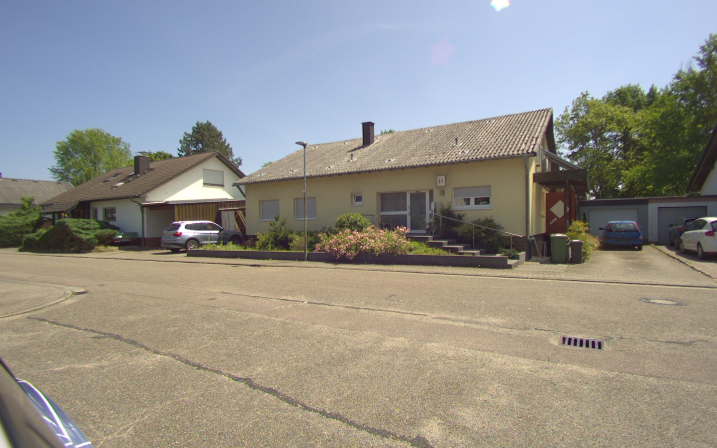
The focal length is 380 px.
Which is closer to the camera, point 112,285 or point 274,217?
point 112,285

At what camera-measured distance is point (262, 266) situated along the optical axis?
15.7 meters

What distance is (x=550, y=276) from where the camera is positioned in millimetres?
11627

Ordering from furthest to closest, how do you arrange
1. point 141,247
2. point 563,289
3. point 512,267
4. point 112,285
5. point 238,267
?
1. point 141,247
2. point 238,267
3. point 512,267
4. point 112,285
5. point 563,289

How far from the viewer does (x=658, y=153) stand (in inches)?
1517

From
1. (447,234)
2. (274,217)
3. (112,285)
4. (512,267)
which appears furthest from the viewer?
(274,217)

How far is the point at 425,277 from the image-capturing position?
470 inches

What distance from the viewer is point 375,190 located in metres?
18.8

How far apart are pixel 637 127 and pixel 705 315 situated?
3687 centimetres

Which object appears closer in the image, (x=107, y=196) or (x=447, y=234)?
(x=447, y=234)

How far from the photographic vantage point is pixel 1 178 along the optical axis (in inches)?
1721

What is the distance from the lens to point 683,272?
1238cm

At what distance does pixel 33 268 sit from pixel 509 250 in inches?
770

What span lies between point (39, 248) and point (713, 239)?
3478 centimetres

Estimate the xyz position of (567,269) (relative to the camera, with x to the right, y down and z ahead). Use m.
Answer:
(7.36, 1.56, 13.47)

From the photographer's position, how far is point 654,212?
2242cm

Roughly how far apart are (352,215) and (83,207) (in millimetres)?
23905

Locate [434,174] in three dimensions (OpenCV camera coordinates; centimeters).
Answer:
(342, -216, 1720)

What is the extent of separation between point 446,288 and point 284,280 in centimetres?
464

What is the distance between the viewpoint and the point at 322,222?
20518mm

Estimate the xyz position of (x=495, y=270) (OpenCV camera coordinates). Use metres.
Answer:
(4.52, 1.48, 12.61)

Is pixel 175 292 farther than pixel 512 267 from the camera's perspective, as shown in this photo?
No

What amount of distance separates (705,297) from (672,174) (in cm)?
3222
